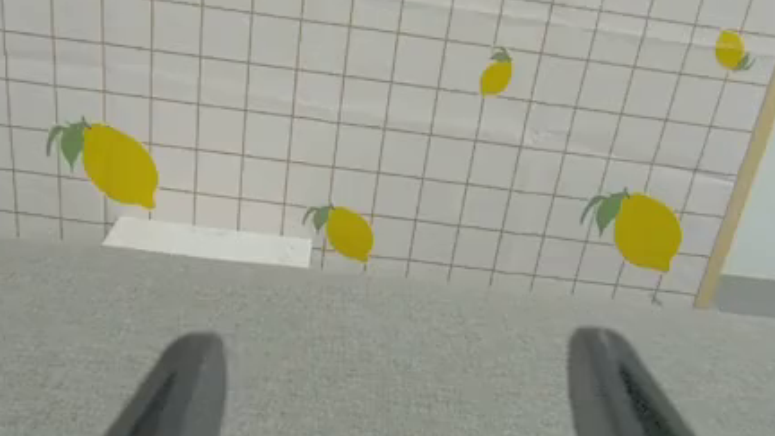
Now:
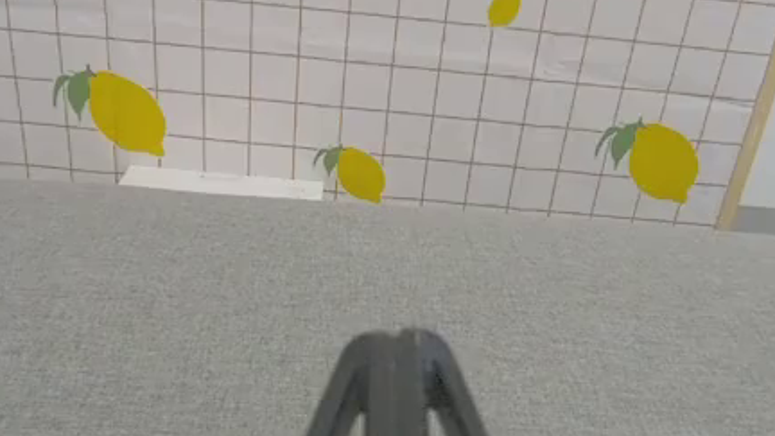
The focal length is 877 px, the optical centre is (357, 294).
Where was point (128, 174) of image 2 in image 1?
[117, 226]
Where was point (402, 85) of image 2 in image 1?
[394, 148]
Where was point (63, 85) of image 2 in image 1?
[57, 135]
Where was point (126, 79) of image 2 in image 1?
[120, 132]
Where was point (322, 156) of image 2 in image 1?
[311, 214]
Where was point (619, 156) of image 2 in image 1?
[604, 225]
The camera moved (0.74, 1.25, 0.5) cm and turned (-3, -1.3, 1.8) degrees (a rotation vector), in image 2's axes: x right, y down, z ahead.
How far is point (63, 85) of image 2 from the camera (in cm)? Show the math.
Same point in image 1: (57, 135)
Lens distortion: small
Corrected for the turn = (57, 135) rotated by (3, 1.3, -1.8) degrees = (70, 98)
Parallax in y = 98 - 85 = 13 px
Pixels from centre = 98 - 294 = -196 px
Depth = (focal length * move down - pixels from centre * move ahead) / parallax = (877 * 1.25 - (-196) * 0.5) / 13 = (1096.25 - (-98)) / 13 = 1194.25 / 13 = 91.9 cm
